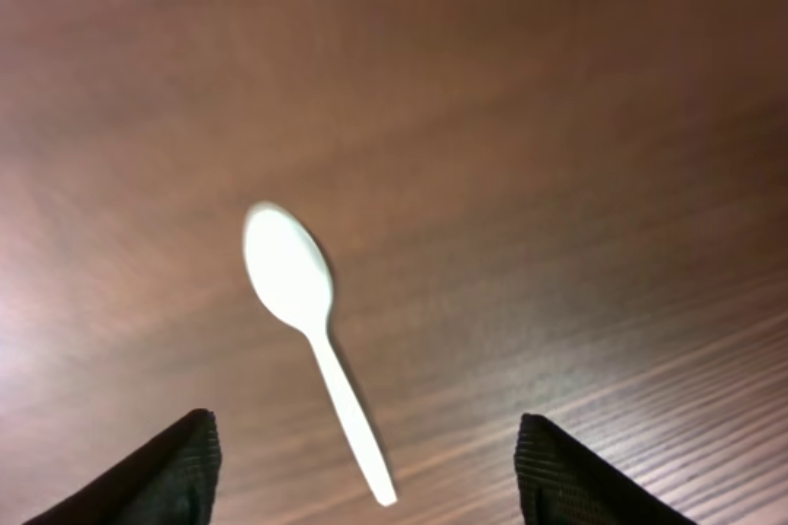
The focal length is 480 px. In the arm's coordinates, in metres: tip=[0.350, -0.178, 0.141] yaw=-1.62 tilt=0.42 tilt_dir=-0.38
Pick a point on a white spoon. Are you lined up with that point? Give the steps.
White spoon: pixel (288, 270)
Spot straight below the gripper: (325, 317)
Gap right in the picture ~ -0.019 m
Gap up in the picture ~ 0.025 m
Picture right, in the arm's axes = (cos(yaw), sin(yaw)) = (cos(-1.62), sin(-1.62)) = (-0.049, -0.999)
Picture up, in the arm's axes = (-sin(yaw), cos(yaw)) = (0.999, -0.049)
Move = gap right * picture right + gap up * picture up = -0.019 * (-0.049, -0.999) + 0.025 * (0.999, -0.049) = (0.026, 0.018) m
Target = tip + move = (0.350, -0.178) + (0.026, 0.018) = (0.376, -0.160) m
Distance to move = sqrt(0.026**2 + 0.018**2) = 0.032 m
Lined up (within 0.02 m)? 0.032 >= 0.02, so no
